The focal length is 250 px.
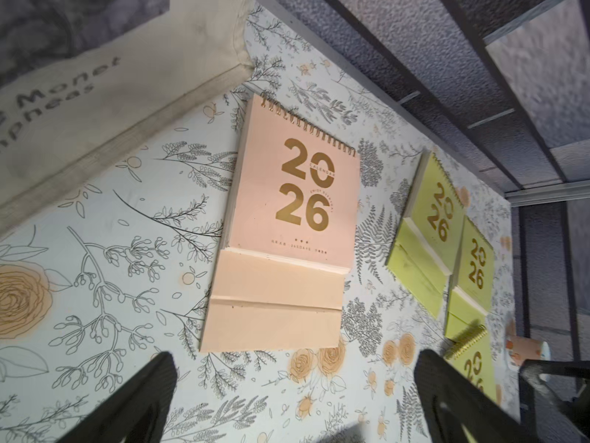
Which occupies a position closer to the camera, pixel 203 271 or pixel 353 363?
pixel 203 271

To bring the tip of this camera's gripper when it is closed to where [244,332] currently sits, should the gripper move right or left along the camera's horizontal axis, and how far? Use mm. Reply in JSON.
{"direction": "left", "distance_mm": 43}

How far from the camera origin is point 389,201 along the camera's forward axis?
362mm

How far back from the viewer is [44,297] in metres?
0.147

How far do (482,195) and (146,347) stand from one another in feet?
2.251

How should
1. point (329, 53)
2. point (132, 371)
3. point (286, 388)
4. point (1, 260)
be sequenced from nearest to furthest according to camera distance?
point (1, 260) → point (132, 371) → point (286, 388) → point (329, 53)

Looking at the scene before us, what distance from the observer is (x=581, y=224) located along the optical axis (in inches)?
24.72

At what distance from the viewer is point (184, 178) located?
0.655ft

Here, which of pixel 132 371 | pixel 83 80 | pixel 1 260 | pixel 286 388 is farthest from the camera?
pixel 286 388

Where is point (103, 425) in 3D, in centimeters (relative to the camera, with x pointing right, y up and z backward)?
(-4.7, -4.7, -6.1)

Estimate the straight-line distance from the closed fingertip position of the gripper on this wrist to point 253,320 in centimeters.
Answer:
13.3

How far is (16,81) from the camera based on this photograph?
8.9cm

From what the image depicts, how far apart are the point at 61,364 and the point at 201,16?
8.48 inches

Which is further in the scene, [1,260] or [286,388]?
[286,388]

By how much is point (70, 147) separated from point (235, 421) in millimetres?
224

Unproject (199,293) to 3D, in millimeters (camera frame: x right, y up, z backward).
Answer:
(-77, -54, -199)

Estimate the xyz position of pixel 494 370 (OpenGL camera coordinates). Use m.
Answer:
(0.426, -0.298, -0.535)

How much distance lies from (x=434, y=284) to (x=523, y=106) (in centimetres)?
31.9

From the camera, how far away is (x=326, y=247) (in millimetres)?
268

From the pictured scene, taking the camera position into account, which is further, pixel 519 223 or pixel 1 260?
pixel 519 223

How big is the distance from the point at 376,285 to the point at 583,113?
462 millimetres

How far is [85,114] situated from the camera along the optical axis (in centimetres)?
14.4

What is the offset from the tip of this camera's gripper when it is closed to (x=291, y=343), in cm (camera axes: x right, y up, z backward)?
(-0.3, -6.1, -14.7)

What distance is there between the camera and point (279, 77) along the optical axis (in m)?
0.264

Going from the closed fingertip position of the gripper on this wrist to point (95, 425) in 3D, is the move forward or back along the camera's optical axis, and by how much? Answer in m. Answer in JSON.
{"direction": "back", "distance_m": 0.035}

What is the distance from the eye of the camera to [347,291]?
297 mm

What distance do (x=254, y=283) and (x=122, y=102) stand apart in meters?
0.159
